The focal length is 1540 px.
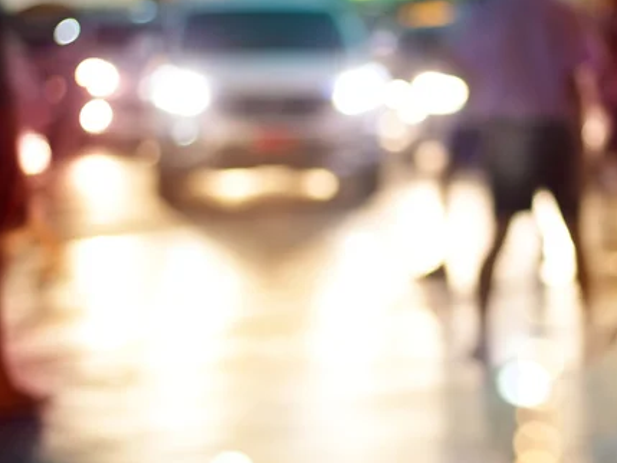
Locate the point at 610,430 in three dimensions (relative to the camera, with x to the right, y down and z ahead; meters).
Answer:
(1.22, 0.80, 6.19)

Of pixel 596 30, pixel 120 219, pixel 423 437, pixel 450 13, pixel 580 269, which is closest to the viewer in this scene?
pixel 423 437

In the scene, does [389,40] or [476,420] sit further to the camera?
[389,40]

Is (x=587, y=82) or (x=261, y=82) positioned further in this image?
(x=261, y=82)

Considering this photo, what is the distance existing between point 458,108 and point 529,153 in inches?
77.3

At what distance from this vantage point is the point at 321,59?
13.8m

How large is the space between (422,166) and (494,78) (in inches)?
372

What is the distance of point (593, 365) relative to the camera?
7278mm

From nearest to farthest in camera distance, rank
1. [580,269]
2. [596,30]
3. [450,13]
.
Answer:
[580,269] → [596,30] → [450,13]

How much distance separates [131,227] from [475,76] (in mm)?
5504

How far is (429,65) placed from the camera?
56.9ft

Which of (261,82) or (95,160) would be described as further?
(95,160)

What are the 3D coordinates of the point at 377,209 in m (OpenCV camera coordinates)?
(0.59, -0.19, 13.19)

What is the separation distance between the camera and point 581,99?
24.1ft

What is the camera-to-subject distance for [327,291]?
373 inches

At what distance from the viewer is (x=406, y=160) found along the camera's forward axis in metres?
17.1

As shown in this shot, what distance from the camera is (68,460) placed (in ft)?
19.4

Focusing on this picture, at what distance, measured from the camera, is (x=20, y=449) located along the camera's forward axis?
612 centimetres

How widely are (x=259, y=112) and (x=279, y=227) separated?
146 centimetres

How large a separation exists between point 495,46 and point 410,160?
9.93 metres

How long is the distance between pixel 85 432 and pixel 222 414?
602 mm

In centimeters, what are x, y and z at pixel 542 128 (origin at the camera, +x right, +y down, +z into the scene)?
(110, -48, 718)

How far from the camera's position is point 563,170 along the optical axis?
7.32 m
